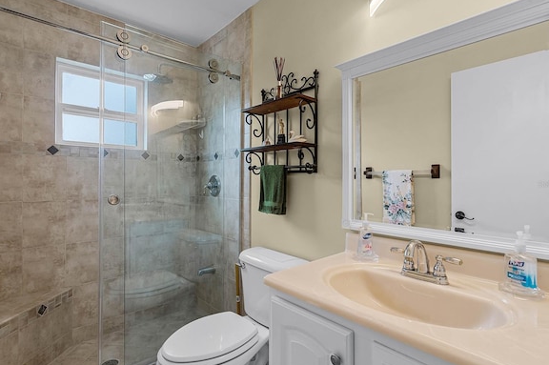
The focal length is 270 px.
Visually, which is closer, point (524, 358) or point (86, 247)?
point (524, 358)

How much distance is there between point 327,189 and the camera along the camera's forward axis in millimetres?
1385

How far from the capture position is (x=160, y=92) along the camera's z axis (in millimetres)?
1655

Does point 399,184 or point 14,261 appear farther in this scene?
point 14,261

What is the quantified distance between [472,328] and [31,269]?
247 centimetres

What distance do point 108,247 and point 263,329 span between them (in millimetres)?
987

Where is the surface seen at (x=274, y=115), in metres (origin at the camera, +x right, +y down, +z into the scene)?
(-0.01, -0.42, 1.68)

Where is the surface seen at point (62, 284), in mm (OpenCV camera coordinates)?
(-1552, 745, 1915)

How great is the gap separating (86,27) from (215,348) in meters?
2.36

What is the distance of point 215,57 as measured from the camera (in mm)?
1902

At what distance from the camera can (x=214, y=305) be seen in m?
1.95

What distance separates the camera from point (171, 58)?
5.55 ft

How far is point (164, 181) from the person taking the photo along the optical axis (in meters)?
1.71

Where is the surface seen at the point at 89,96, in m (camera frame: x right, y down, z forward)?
(-1.49, -0.69, 2.12)

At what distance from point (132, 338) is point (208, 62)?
183 centimetres

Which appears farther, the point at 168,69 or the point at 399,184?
the point at 168,69

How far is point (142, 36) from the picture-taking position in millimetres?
1580

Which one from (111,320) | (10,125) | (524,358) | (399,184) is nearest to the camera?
(524,358)

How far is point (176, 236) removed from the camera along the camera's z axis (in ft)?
5.84

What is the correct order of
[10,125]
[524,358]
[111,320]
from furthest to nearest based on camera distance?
1. [10,125]
2. [111,320]
3. [524,358]

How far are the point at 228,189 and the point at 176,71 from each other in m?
0.85

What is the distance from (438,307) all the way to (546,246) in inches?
13.8

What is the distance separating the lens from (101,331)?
1.45 meters
